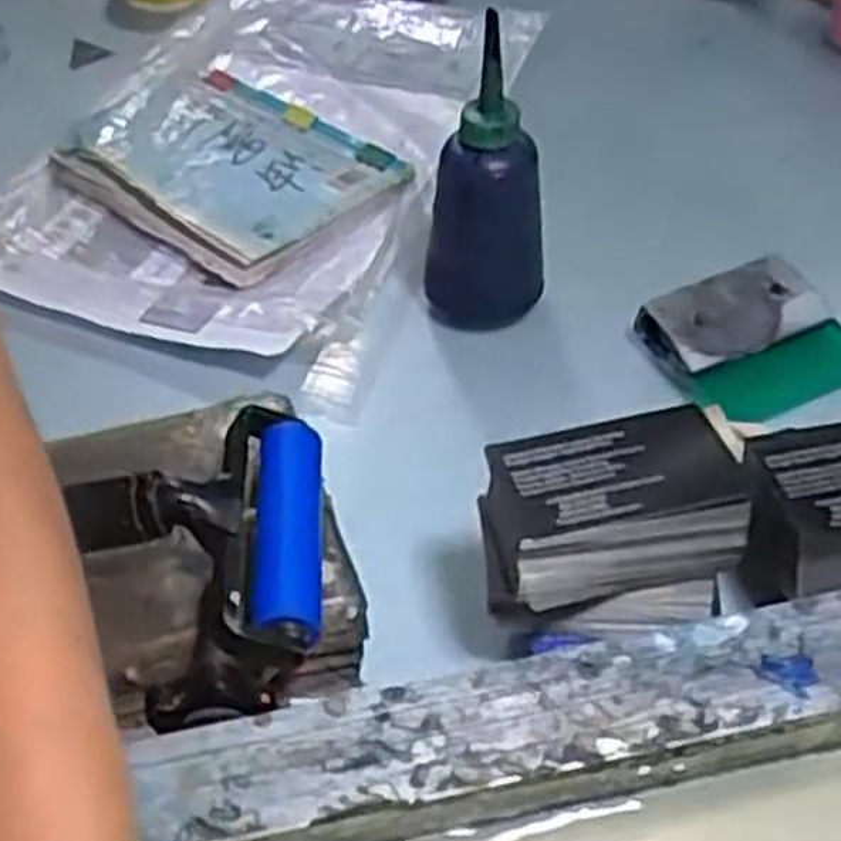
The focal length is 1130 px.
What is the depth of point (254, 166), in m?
0.745
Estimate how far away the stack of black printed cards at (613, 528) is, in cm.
45.0
